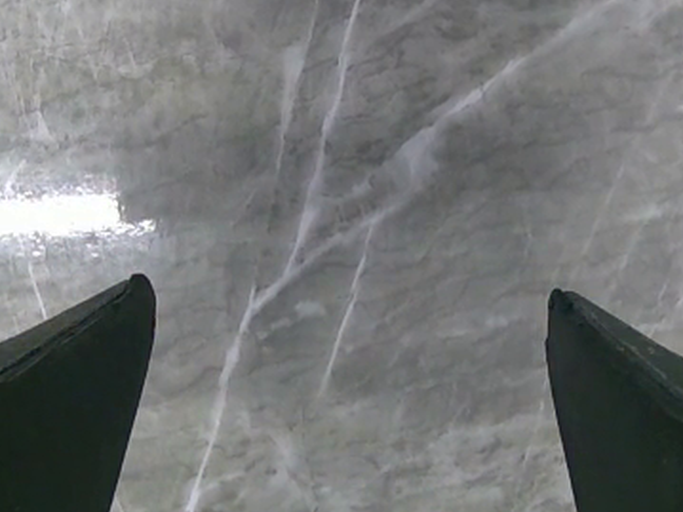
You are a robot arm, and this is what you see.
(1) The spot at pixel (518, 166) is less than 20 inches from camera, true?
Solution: Yes.
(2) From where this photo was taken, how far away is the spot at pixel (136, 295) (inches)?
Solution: 5.6 inches.
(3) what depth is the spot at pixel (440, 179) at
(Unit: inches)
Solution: 8.5 inches.
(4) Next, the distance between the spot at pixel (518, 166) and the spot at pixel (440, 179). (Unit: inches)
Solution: 0.9 inches.
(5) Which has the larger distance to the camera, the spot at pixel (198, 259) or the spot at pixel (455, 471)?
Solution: The spot at pixel (455, 471).
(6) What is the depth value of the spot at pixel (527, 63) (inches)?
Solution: 8.1 inches.
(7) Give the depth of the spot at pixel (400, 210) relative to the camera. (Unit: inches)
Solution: 8.6 inches.
